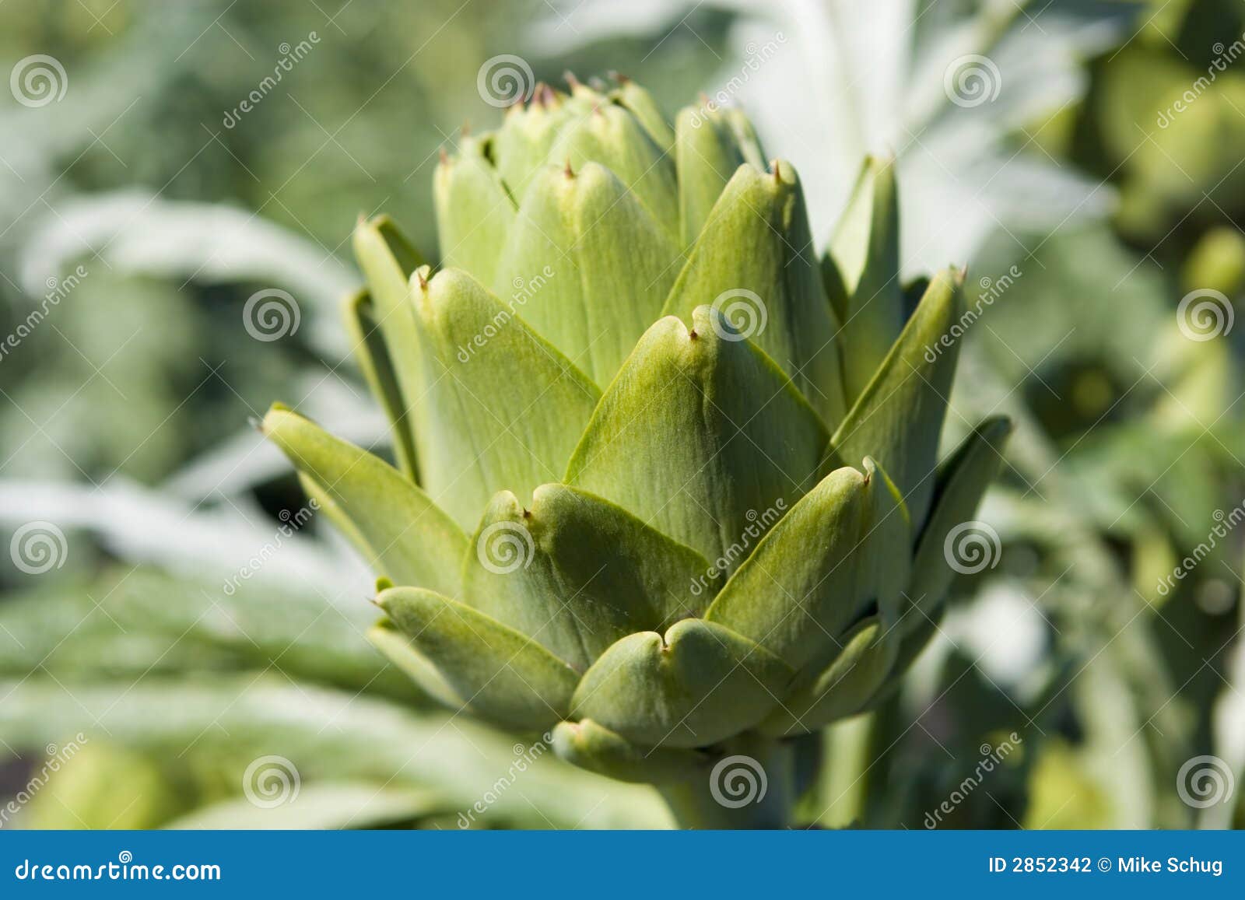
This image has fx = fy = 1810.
What would you say the width of the artichoke at (649, 446) is (mm)?
106 millimetres.
